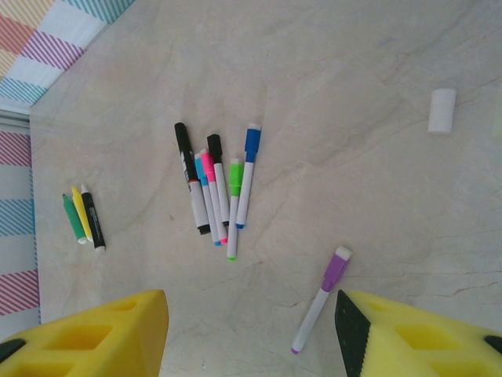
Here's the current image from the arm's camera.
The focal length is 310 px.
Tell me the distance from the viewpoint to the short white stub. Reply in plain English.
227 millimeters from the camera.
